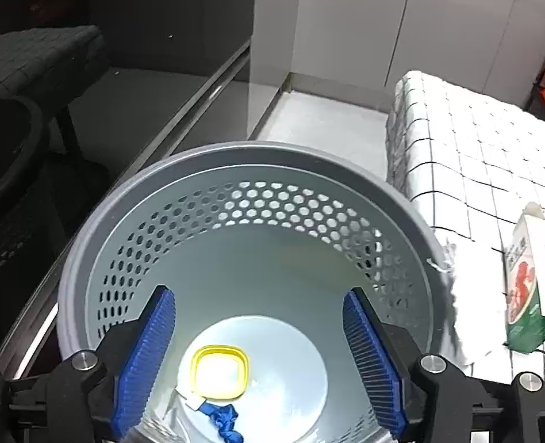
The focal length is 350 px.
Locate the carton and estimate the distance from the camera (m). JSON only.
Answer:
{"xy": [537, 272], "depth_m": 0.198}

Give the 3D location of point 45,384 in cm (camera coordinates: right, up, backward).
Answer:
(-5.5, -4.1, -6.6)

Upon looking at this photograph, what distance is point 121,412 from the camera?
6.4cm

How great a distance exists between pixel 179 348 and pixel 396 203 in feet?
1.000

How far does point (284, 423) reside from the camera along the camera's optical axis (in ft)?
1.207

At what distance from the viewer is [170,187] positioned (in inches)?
11.16

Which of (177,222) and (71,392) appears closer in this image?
(71,392)

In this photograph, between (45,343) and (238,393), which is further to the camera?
(238,393)

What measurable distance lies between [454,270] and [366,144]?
0.949 metres

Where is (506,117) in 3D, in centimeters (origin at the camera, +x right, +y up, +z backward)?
(37.3, 15.9, -45.3)

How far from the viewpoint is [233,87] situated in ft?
2.134

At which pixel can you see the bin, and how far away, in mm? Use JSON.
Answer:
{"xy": [122, 221], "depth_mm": 253}

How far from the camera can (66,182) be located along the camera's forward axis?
0.911 ft

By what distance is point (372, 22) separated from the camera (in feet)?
3.252

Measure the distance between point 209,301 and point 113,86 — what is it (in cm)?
26.2

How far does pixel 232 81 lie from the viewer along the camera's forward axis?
2.078 ft

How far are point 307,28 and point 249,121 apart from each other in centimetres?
49.6

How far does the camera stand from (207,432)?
0.353m

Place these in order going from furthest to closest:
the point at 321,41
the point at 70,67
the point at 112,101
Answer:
the point at 321,41 → the point at 112,101 → the point at 70,67
